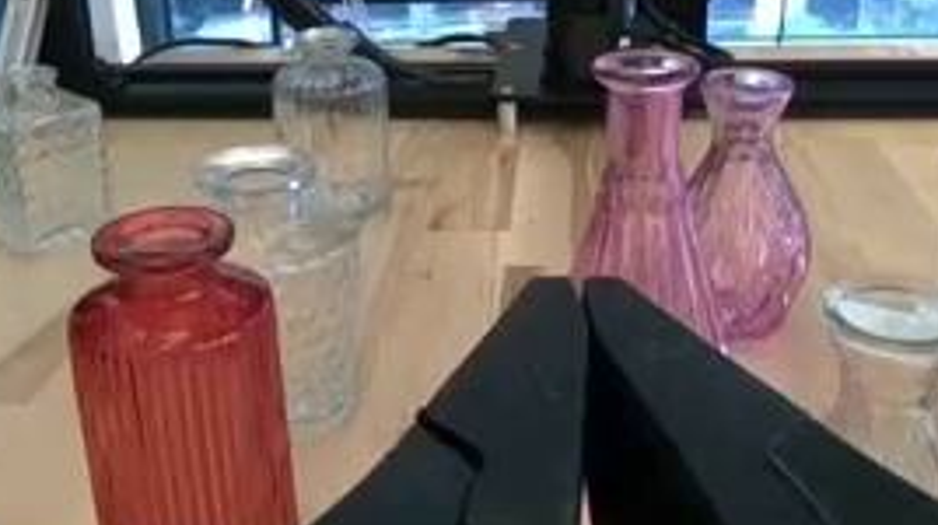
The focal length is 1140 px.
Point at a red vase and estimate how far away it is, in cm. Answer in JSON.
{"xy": [169, 330], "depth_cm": 27.4}
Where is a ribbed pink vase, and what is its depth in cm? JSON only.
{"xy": [638, 246], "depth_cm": 38.5}
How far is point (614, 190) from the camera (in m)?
0.383
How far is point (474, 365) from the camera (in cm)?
8.3
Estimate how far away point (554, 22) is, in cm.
74.6
